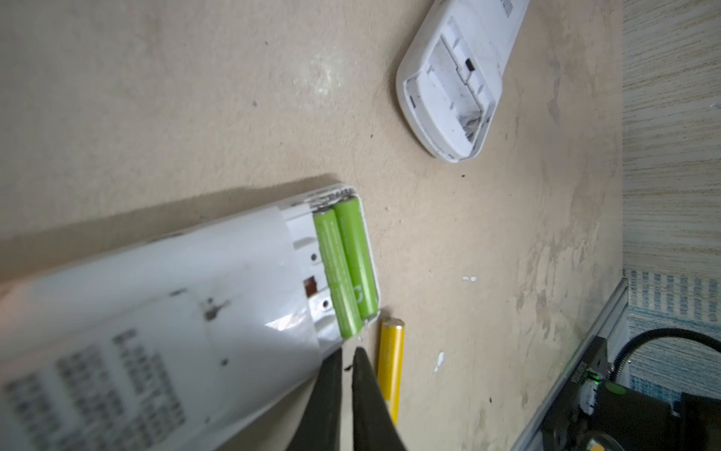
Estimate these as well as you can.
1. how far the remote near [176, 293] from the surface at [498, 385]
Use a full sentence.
The remote near [176, 293] and the surface at [498, 385] are 219 millimeters apart.
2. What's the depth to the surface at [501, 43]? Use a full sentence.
The surface at [501, 43] lies at roughly 142 millimeters from the camera.
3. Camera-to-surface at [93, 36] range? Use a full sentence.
The picture puts the surface at [93, 36] at a depth of 61 millimeters.
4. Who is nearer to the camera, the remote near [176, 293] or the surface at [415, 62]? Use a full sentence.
Between the surface at [415, 62] and the remote near [176, 293], the nearer to the camera turns out to be the remote near [176, 293].
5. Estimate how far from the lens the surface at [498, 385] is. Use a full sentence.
The range from the camera to the surface at [498, 385] is 183 millimeters.
